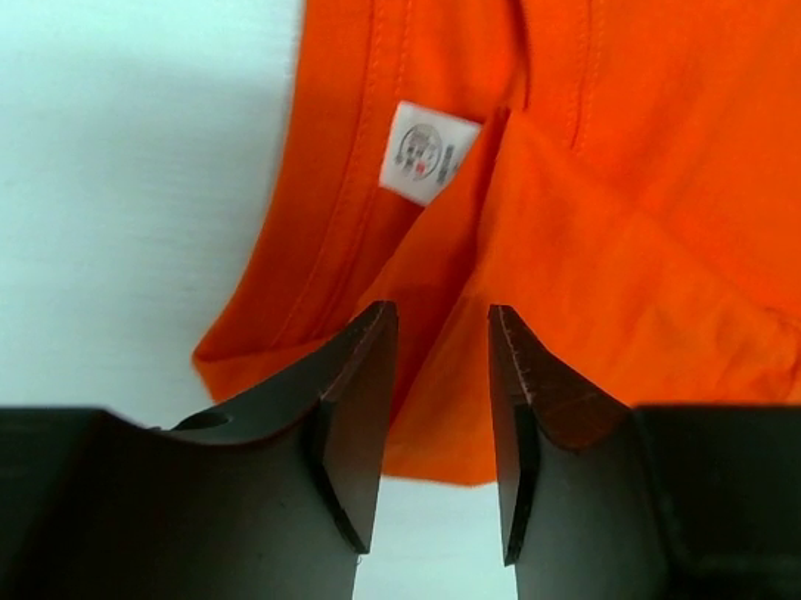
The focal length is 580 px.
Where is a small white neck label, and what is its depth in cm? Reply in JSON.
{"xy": [431, 142], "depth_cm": 16.8}
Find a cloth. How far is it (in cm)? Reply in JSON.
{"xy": [697, 187], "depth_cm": 19.9}
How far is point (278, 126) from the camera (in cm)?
16.2
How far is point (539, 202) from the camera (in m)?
0.168
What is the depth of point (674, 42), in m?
0.176
